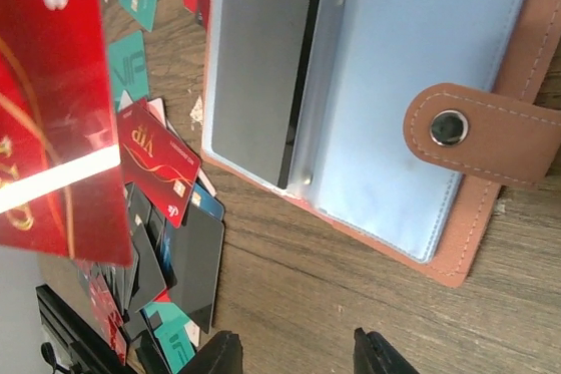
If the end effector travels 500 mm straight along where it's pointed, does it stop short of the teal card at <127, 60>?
No
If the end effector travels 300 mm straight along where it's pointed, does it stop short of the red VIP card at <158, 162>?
No
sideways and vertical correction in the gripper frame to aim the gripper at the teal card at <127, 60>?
To line the gripper up with the teal card at <127, 60> in its own frame, it should move 0.126 m left and 0.052 m up.
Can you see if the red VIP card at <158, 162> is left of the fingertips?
Yes
